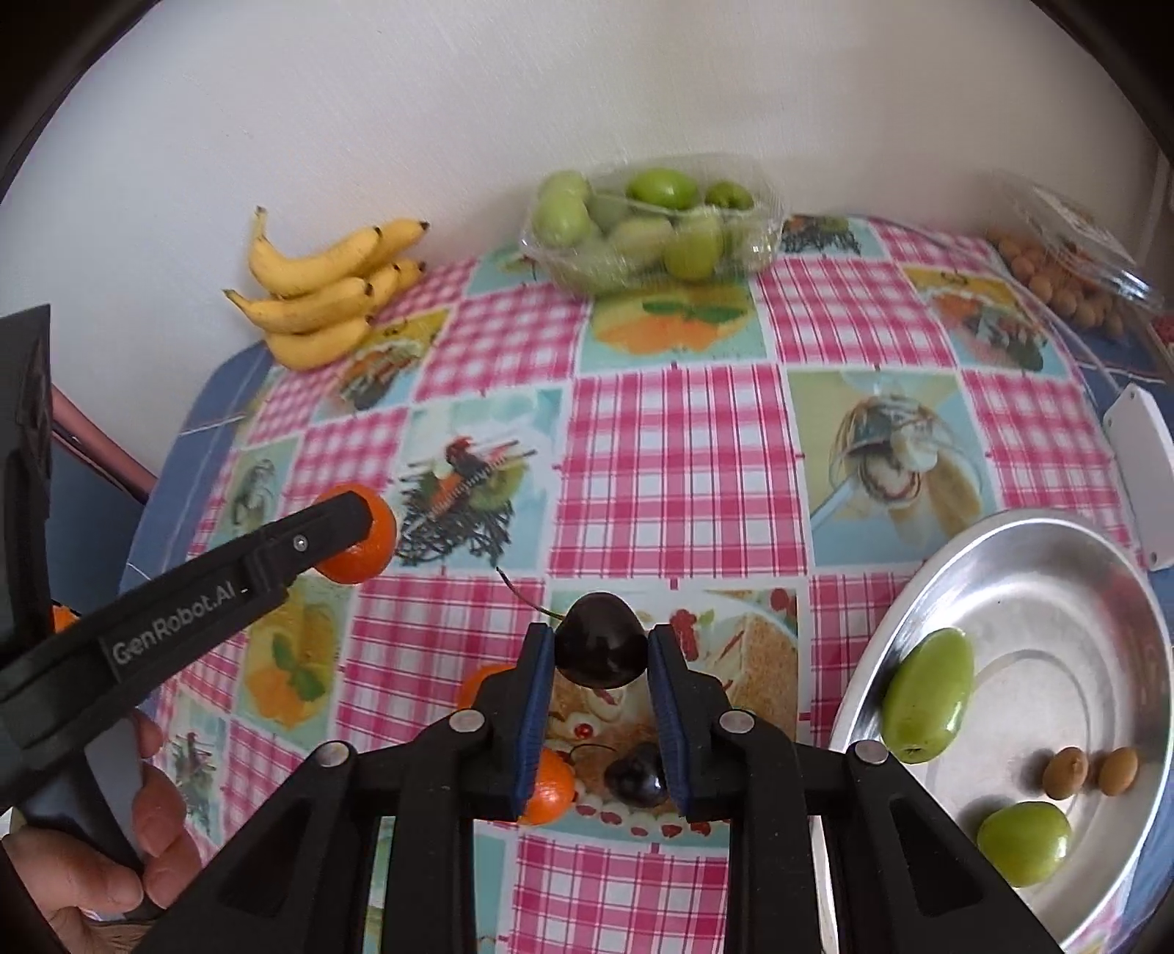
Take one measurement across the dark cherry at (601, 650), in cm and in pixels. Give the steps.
Physical span ≈ 2.8 cm
Edges: (601, 592), (601, 689)
Apparent span = 689 - 592 = 97 px
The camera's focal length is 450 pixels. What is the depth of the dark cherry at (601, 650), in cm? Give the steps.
Depth = focal length × physical span / apparent span = 450 × 2.8 / 97 = 13.0 cm
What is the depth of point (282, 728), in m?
0.22
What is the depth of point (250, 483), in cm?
33.9
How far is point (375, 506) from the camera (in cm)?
16.1
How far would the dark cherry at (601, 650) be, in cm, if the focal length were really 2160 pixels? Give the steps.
Depth = focal length × physical span / apparent span = 2160 × 2.8 / 97 = 62.4 cm
